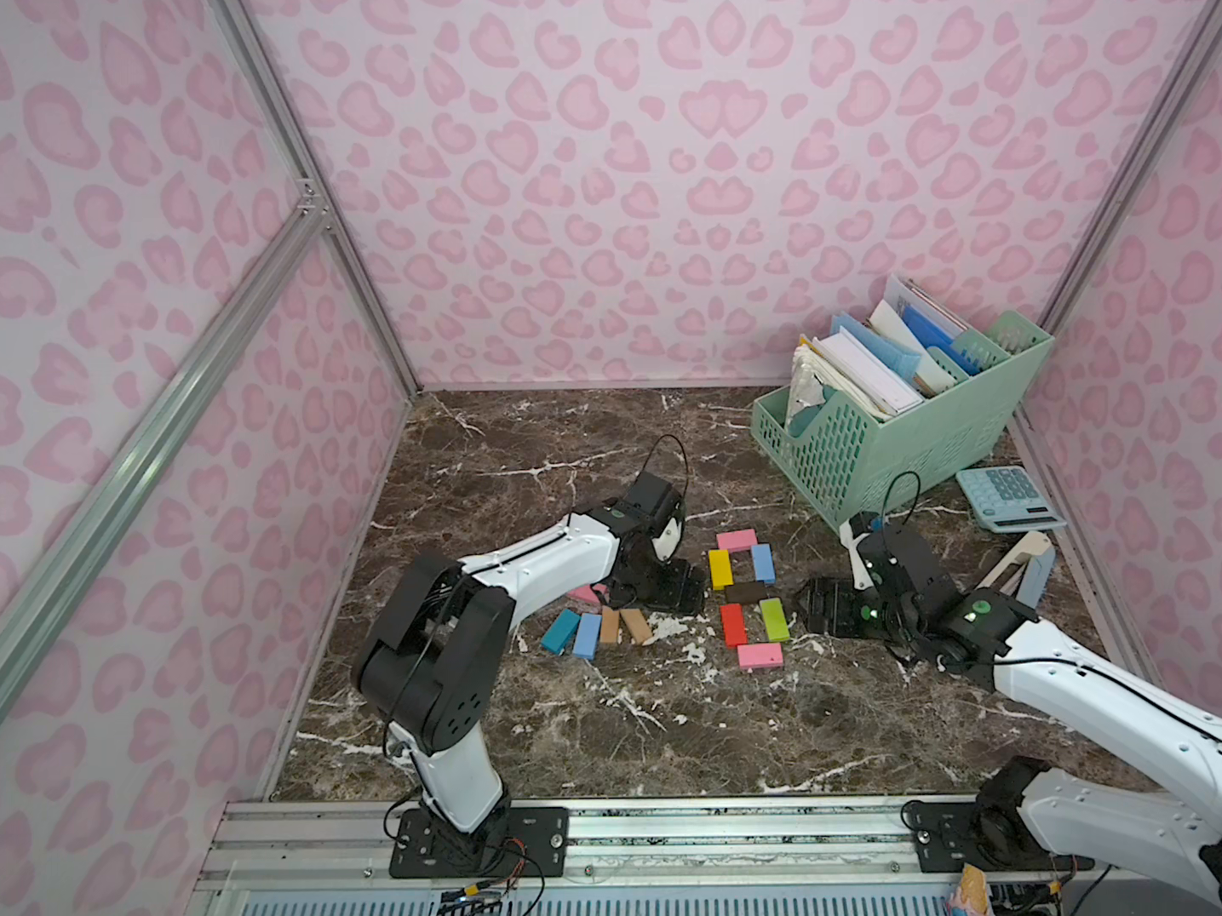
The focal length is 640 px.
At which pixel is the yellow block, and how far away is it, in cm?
(723, 570), 97.3 cm
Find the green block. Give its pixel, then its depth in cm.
(777, 628), 90.8 cm
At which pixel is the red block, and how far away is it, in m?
(733, 615), 0.927 m
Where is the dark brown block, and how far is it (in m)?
(738, 592), 0.959 m
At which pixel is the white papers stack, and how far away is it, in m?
(824, 362), 0.898 m
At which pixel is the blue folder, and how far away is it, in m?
(929, 332), 0.995 m
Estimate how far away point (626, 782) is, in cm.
79.8
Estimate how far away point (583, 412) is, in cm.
120.1
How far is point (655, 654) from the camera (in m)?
0.90
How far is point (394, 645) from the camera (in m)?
0.49
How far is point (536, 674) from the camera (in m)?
0.89
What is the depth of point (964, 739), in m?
0.82
